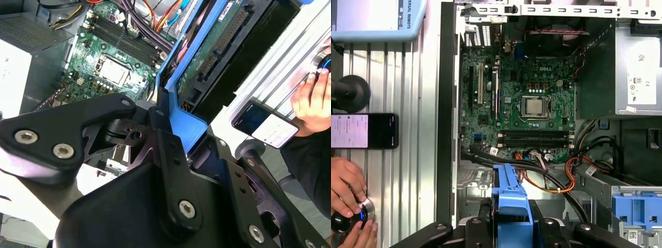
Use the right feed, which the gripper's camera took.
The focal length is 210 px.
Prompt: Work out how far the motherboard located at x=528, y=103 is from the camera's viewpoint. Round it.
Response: 43 cm

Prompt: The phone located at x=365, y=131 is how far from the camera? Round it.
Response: 44 cm

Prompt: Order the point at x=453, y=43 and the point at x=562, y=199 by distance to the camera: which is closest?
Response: the point at x=453, y=43

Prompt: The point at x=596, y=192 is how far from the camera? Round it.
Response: 34 cm

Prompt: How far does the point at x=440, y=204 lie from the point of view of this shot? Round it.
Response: 28 cm

